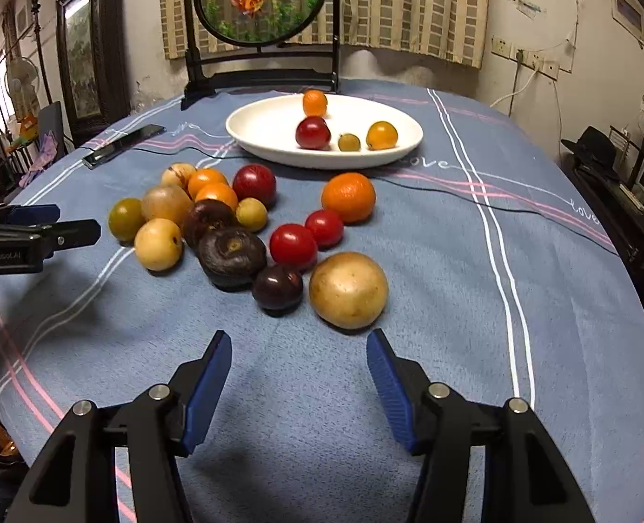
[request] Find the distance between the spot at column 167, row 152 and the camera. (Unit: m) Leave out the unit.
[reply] 0.345
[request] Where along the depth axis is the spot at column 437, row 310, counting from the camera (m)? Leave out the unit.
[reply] 0.171
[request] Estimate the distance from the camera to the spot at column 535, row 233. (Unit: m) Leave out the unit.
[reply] 0.224
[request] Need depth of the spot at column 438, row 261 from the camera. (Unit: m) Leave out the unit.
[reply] 0.202
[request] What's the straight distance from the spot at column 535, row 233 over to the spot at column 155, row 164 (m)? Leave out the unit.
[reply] 0.457
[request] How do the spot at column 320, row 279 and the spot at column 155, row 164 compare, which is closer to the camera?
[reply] spot at column 320, row 279
